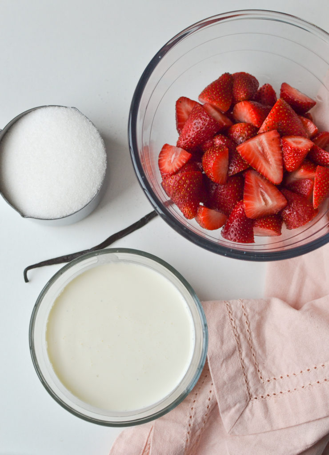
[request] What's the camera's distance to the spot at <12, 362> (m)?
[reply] 0.538 metres.
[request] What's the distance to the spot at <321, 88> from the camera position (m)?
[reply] 0.516 metres.
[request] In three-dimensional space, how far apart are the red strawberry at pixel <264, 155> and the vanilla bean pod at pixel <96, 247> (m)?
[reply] 0.164 metres.
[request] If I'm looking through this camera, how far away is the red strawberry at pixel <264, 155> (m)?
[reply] 0.466 metres.
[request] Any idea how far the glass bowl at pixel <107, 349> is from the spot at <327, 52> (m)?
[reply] 0.297 metres.
